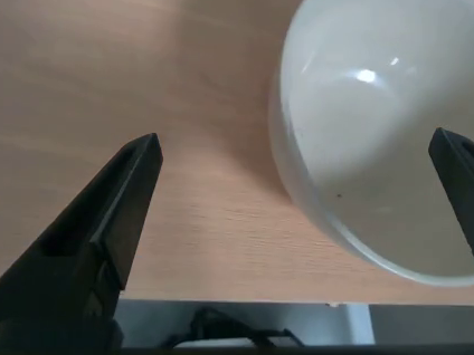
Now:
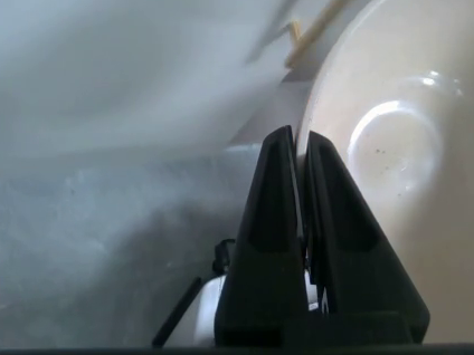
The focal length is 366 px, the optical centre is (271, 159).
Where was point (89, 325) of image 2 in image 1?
out of view
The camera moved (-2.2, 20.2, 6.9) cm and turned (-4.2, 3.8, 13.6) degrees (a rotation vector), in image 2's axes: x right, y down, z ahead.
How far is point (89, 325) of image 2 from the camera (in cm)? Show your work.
Match in image 1: out of view, so can't triangulate
Depth by eye ≈ 70.3 cm
